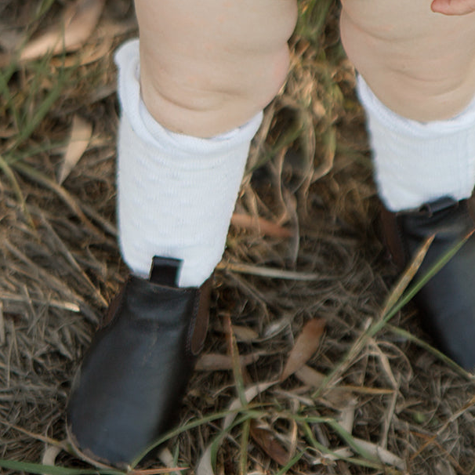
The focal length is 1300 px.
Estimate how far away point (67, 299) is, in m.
0.733
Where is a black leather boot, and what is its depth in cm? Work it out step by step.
Position in the image: (138, 366)
Endpoints: (96, 458), (181, 262)
Size in the image = √((181 − 96)² + (458 − 262)²) = 214 px
Actual size ≈ 11.1 cm
Depth = focal length × actual size ÷ size in the image = 1300 × 11.1 ÷ 214 = 67.4 cm
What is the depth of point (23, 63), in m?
0.799
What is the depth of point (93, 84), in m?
0.802
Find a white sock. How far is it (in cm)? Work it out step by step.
Position in the image: (173, 183)
Endpoints: (135, 41), (199, 285)
Size in the image = √((199 − 135)² + (285 − 41)²) = 252 px
Actual size ≈ 12.8 cm
Depth = focal length × actual size ÷ size in the image = 1300 × 12.8 ÷ 252 = 66.0 cm
